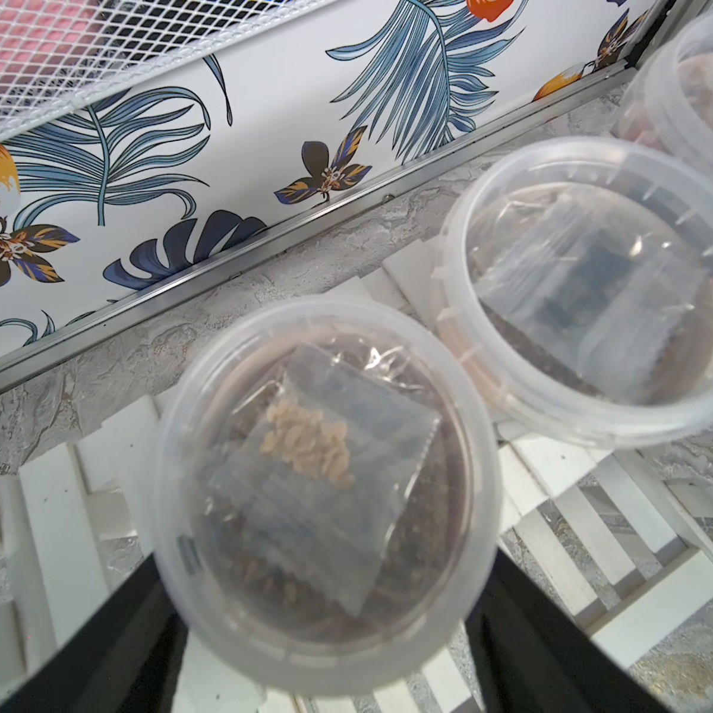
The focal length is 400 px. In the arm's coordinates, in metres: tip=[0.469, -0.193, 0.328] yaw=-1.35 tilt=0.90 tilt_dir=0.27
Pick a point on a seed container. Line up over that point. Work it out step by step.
Seed container: at (325, 487)
Spot straight below the gripper: (347, 538)
Offset right in the picture ≈ 0.001 m
Offset up in the picture ≈ 0.013 m
Picture right, in the arm's axes = (cos(yaw), sin(yaw)) = (cos(-1.35), sin(-1.35)) = (0.219, -0.976)
Picture up, in the arm's axes = (-sin(yaw), cos(yaw)) = (0.976, 0.219)
Move = offset right · picture right + offset up · picture up = 0.001 · (0.219, -0.976) + 0.013 · (0.976, 0.219) = (0.013, 0.002) m
Goal = tip + move = (0.469, -0.193) + (0.013, 0.002) = (0.482, -0.191) m
Length of the move = √(0.013² + 0.002²) = 0.013 m
Lined up already (within 0.02 m)? 0.013 < 0.02, so yes
